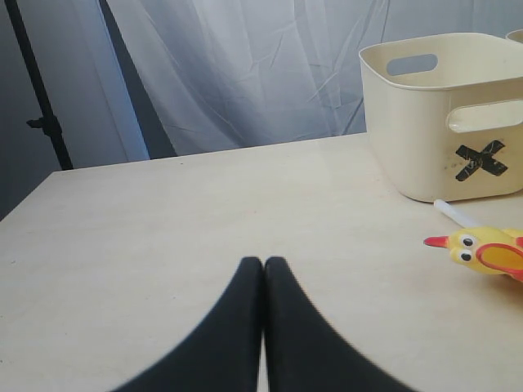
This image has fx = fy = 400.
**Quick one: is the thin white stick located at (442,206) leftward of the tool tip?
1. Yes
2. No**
2

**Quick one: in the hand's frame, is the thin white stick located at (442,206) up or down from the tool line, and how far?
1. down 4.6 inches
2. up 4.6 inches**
1

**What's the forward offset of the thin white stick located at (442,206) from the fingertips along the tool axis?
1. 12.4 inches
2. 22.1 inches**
1

